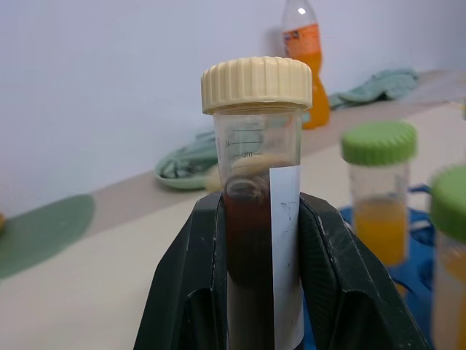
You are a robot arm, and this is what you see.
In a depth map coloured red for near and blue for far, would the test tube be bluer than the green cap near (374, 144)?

no

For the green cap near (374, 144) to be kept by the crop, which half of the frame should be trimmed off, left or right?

left

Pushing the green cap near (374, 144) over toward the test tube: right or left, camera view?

left

